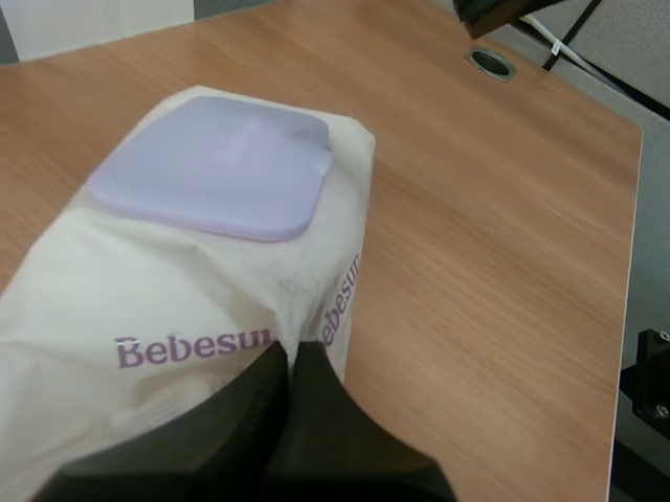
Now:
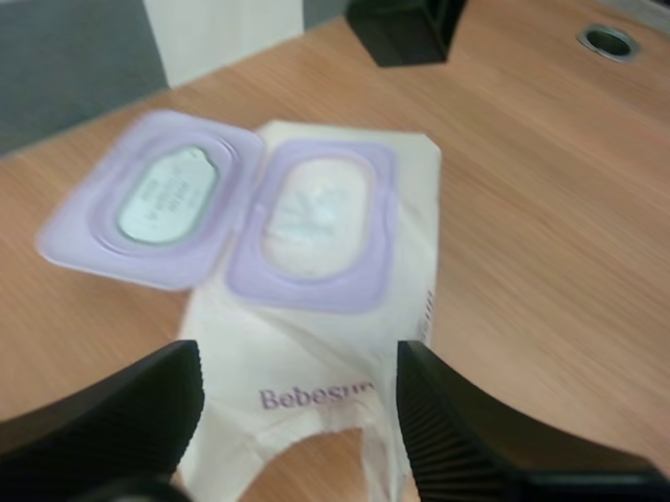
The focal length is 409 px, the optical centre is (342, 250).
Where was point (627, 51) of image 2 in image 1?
[507, 73]
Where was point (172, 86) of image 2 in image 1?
[23, 60]
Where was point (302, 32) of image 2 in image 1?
[193, 21]
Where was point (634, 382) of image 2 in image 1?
[548, 372]
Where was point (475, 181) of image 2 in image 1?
[384, 179]
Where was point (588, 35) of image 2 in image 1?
[474, 55]
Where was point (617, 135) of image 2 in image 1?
[507, 142]
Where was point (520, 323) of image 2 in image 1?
[440, 322]
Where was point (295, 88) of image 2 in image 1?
[185, 76]
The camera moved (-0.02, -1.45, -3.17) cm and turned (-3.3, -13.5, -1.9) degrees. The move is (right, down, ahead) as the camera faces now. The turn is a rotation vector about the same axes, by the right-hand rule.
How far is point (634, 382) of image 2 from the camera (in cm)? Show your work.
In image 1: (548, 372)
Lens distortion: small
With the camera's turn undone = (548, 372) rotated by (3.3, 13.5, 1.9) degrees = (678, 374)
Disparity in x = 678 − 634 = 44 px
Pixels from centre = 678 − 342 = 336 px
Depth = (focal length × move right − pixels from centre × move ahead) / disparity = (409 × (-0.02) − 336 × (-3.17)) / 44 = (-8.18 − (-1065.12)) / 44 = 1056.94 / 44 = 24.0 cm
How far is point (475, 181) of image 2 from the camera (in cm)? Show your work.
In image 1: (384, 179)
Lens distortion: small
With the camera's turn undone = (384, 179) rotated by (3.3, 13.5, 1.9) degrees = (490, 153)
Disparity in y = 153 − 181 = -28 px
Pixels from centre = 153 − 250 = -97 px
Depth = (focal length × move down − pixels from centre × move ahead) / disparity = (409 × (-1.45) − (-97) × (-3.17)) / (-28) = (-593.05 − 307.49) / (-28) = -900.54 / (-28) = 32.2 cm
